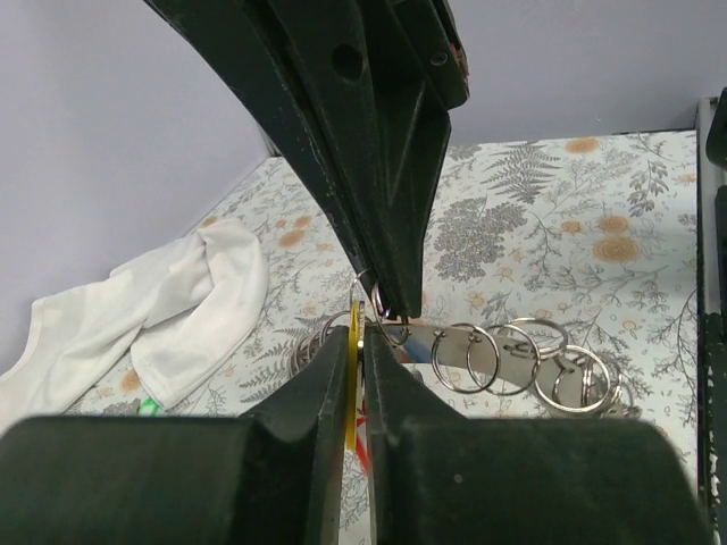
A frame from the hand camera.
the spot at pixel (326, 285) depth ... 522 mm
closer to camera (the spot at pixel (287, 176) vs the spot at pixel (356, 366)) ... the spot at pixel (356, 366)
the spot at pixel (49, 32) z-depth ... 584 mm
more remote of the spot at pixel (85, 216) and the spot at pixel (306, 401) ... the spot at pixel (85, 216)
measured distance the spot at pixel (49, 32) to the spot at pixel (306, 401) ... 737 mm
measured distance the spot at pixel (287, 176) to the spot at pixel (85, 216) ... 325 mm
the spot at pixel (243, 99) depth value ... 125 mm
